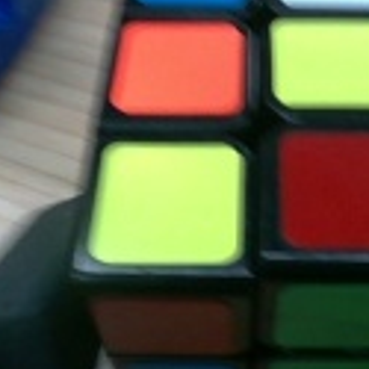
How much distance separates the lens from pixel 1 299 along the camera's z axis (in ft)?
0.224

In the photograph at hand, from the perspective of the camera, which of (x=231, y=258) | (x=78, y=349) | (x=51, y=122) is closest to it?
(x=231, y=258)

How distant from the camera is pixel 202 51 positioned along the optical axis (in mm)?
67

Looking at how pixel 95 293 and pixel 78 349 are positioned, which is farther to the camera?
pixel 78 349

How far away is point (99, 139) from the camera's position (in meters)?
0.062

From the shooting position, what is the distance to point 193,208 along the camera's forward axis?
0.057 m

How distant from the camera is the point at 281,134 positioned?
6.0 centimetres

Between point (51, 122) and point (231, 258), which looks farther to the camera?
point (51, 122)

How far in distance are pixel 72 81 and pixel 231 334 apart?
0.107 meters

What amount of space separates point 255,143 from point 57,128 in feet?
0.304

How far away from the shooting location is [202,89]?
64mm

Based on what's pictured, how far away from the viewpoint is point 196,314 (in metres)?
0.058

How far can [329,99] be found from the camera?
0.205 ft

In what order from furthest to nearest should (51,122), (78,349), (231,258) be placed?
(51,122) > (78,349) > (231,258)

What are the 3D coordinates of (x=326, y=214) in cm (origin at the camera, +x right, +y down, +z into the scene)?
(1.2, 0.3, 5.5)

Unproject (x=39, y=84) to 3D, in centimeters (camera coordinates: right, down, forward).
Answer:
(-3.4, -2.4, 15.7)

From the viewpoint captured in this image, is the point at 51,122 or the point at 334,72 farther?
the point at 51,122

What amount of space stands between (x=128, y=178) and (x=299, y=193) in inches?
0.62

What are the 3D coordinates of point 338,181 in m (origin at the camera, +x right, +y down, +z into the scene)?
(0.014, 0.000, 0.057)

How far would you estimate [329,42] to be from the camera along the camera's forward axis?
0.067m

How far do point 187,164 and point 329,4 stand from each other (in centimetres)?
2.6

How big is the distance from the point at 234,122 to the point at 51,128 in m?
0.093
